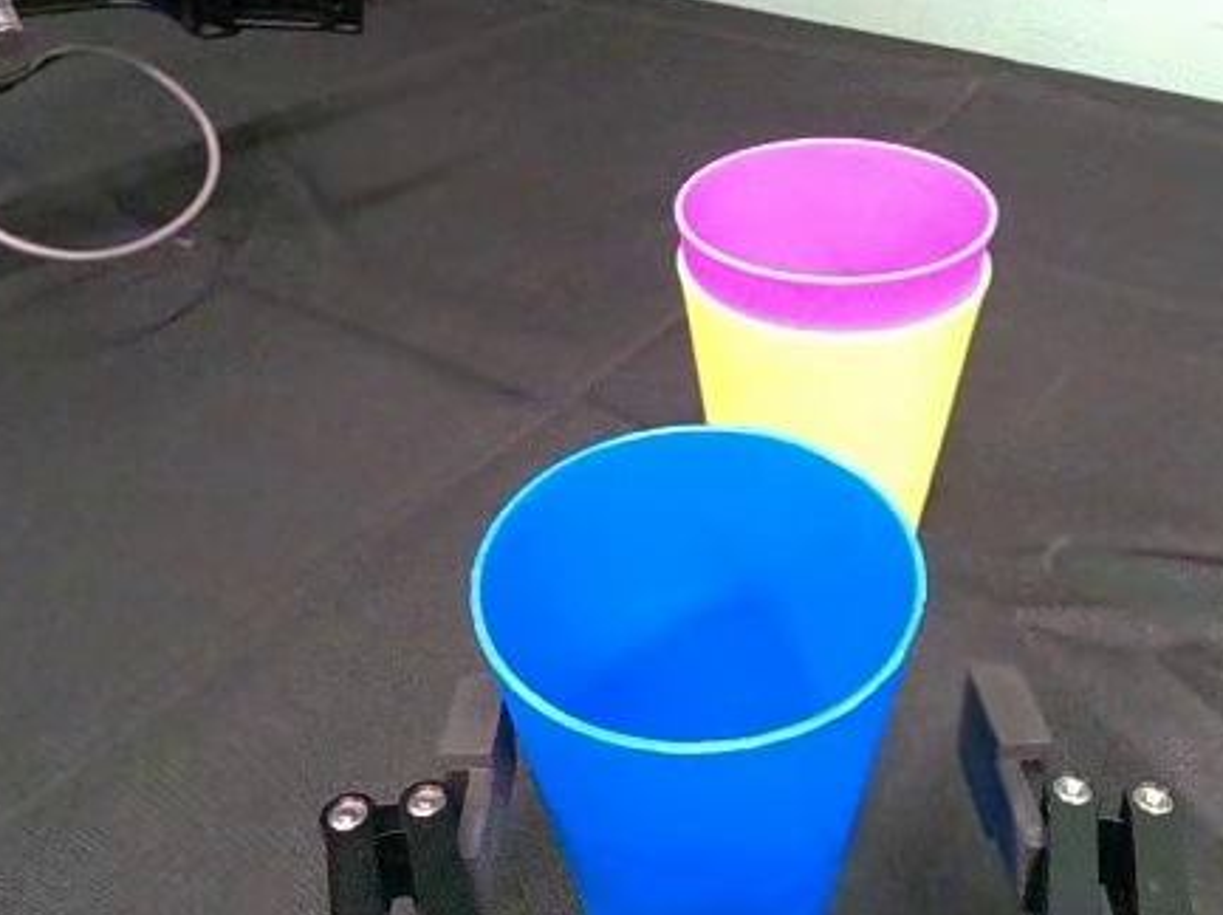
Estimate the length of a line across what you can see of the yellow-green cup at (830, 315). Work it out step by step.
Physical span ≈ 5.9 cm
Endpoints: (679, 272), (966, 354)
Apparent span = √((966 − 679)² + (354 − 272)²) = 298 px
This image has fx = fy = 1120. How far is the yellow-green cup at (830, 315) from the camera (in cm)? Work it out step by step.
Depth = focal length × physical span / apparent span = 1120 × 5.9 / 298 = 22.2 cm
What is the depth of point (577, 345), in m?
0.353
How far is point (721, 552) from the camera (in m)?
0.195
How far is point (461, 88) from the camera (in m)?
0.546
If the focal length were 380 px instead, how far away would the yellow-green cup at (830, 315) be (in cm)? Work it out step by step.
Depth = focal length × physical span / apparent span = 380 × 5.9 / 298 = 7.5 cm
